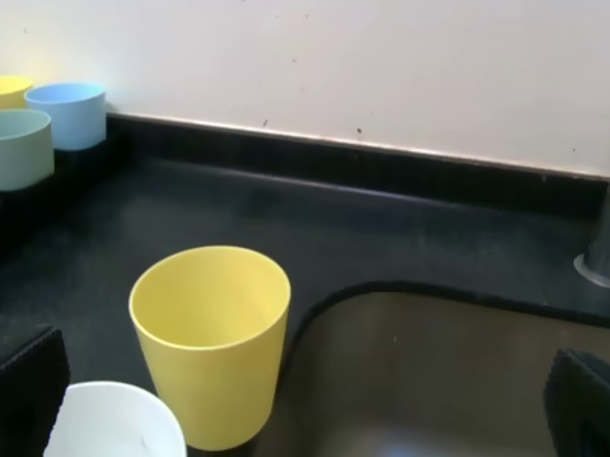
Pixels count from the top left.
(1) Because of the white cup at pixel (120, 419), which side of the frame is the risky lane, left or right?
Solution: Left
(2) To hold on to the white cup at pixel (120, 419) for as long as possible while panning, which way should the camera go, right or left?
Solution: Left
